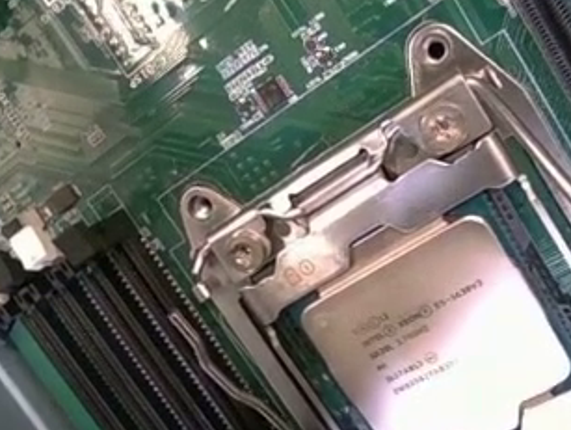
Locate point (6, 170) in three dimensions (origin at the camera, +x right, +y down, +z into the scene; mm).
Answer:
(-64, -10, 168)

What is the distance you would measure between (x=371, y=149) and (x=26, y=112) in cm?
7.7

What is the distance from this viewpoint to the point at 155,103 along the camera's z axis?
15.6 cm

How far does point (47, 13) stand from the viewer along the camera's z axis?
0.157m

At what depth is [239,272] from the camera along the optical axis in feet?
0.502

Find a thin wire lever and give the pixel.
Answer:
(246, 399)

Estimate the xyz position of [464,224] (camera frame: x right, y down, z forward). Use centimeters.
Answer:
(3.4, 0.2, 14.0)

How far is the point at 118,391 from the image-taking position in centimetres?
17.1

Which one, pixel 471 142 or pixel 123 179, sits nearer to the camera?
pixel 471 142

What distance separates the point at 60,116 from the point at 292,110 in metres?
0.052

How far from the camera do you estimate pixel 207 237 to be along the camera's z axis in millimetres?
157

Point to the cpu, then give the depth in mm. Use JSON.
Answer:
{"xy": [441, 328], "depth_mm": 145}

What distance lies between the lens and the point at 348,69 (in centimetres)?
14.6

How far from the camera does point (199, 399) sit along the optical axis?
167mm

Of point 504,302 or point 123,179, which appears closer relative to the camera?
point 504,302

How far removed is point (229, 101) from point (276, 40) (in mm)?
15

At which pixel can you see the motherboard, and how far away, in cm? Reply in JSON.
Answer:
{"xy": [93, 92], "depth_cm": 15.9}

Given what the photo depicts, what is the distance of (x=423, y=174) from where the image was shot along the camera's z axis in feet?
0.456

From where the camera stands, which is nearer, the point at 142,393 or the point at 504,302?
the point at 504,302
